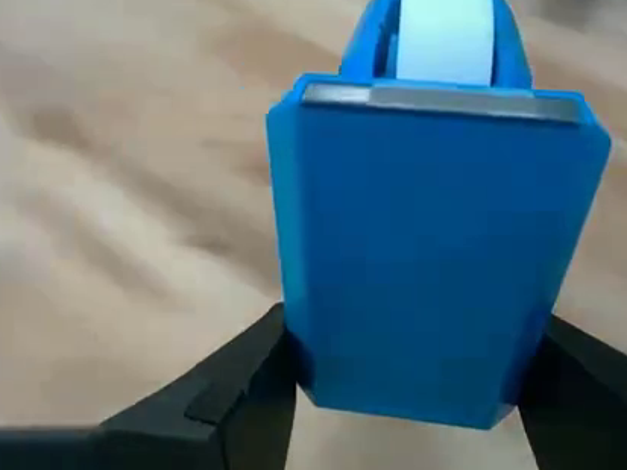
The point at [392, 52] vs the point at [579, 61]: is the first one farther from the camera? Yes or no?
no

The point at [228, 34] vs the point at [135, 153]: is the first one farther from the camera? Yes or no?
yes

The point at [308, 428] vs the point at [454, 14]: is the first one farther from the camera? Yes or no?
yes

